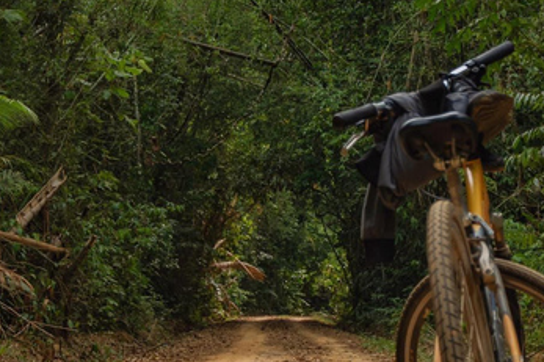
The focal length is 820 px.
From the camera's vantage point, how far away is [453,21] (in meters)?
6.86

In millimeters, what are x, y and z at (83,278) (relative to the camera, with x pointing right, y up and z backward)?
(-2685, -1392, -11622)

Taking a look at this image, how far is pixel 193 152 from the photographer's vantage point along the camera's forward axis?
18.1 m

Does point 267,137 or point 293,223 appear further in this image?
point 293,223

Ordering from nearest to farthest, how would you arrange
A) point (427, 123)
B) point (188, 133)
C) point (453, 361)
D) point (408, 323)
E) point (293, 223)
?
point (453, 361)
point (427, 123)
point (408, 323)
point (188, 133)
point (293, 223)

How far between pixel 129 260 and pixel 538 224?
316 inches

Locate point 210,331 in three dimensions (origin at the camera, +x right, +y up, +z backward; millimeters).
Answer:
(-1456, -3587, -19309)

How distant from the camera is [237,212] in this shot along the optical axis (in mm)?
26237

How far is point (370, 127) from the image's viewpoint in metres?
3.06

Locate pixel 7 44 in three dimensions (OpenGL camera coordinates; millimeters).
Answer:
(-3348, 1712, -10485)

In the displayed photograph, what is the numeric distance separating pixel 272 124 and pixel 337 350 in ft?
23.2

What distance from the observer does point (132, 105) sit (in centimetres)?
1542

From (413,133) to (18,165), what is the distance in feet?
27.7

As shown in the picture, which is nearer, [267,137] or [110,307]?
[110,307]

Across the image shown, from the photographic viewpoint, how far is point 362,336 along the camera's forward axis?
655 inches

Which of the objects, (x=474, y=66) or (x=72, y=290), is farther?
(x=72, y=290)

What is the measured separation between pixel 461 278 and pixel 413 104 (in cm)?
75

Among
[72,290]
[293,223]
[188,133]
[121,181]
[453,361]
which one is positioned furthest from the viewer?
[293,223]

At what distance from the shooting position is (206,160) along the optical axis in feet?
61.5

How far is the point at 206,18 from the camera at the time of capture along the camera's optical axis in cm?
1574

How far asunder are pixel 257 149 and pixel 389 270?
4617 mm

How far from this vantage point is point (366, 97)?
47.3 feet

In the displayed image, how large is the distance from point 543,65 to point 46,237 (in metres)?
6.89
